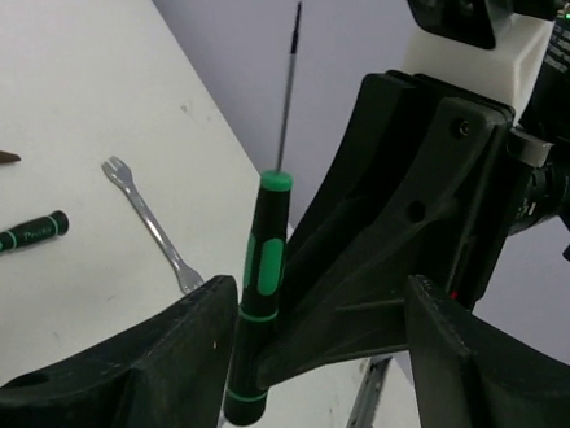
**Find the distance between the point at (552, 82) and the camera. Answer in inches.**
8.8 inches.

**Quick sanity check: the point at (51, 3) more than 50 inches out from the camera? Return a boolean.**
False

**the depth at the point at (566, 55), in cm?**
21.6 centimetres.

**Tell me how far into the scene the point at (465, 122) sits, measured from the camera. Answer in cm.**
17.2 centimetres.

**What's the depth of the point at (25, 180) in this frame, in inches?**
15.8 inches.

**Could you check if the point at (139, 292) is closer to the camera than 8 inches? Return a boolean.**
False

